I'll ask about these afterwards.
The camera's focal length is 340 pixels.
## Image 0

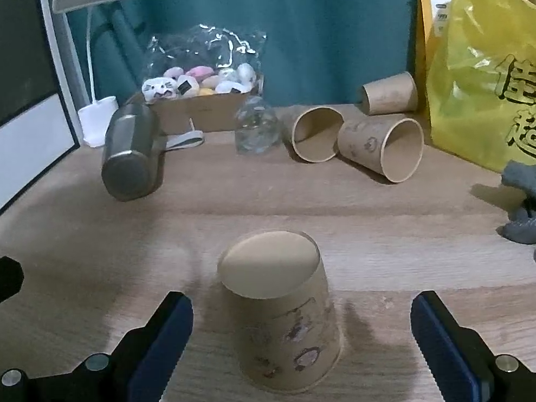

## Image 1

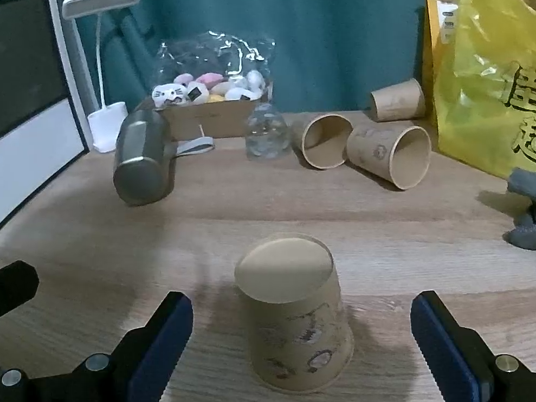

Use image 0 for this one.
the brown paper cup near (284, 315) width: 0.051 m
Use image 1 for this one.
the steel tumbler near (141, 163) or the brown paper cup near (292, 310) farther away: the steel tumbler
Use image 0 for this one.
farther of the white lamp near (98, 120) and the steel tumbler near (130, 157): the white lamp
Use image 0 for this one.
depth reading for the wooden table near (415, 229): 0.293 m
